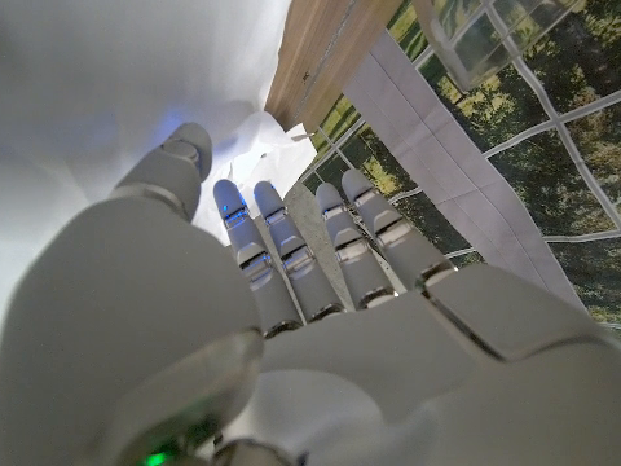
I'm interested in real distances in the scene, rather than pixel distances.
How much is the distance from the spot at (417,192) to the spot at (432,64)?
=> Around 26.9cm, point to point.
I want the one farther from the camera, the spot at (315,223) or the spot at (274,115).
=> The more distant is the spot at (315,223).
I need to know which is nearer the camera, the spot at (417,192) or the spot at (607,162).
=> the spot at (607,162)
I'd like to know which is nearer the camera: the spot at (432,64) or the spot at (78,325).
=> Should be the spot at (78,325).
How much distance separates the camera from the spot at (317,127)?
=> 75.8cm or so.
